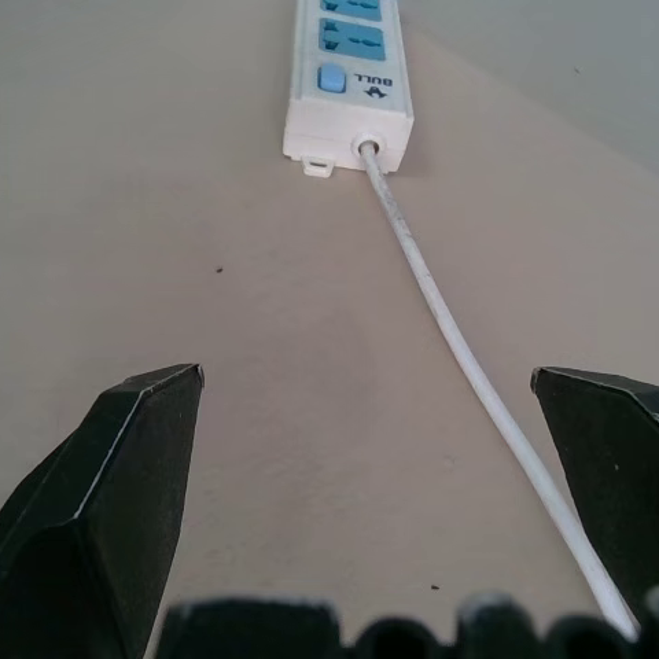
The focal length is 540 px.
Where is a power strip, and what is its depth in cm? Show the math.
Position in the image: (350, 88)
Edge pixels: (291, 88), (408, 88)
Size in the image = 408 - 291 = 117 px
Physical size ≈ 6.0 cm
Distance = focal length · physical size / size in the image = 540 · 6.0 / 117 = 27.7 cm
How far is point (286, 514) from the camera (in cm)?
18.1
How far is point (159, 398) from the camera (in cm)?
8.0
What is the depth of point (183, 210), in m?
0.25
